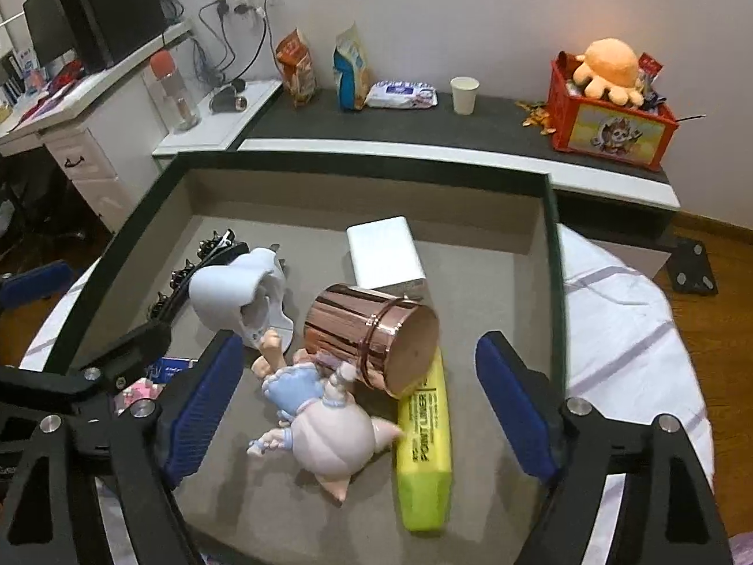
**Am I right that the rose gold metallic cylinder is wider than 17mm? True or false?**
True

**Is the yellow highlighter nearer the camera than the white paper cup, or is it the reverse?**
The yellow highlighter, it seems.

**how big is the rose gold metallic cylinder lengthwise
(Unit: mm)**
65mm.

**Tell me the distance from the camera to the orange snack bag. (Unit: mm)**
It's about 904mm away.

